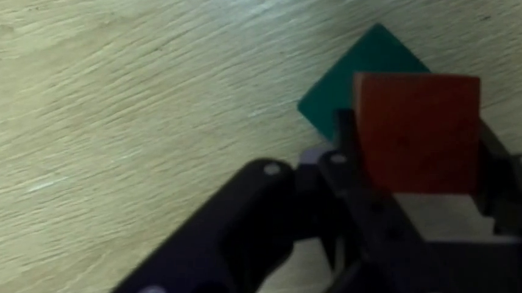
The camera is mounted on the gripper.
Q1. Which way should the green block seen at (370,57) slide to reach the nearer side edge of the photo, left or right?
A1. right

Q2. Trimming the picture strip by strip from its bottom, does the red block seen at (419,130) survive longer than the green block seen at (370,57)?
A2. no

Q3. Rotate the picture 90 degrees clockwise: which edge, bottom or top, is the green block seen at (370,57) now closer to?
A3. bottom

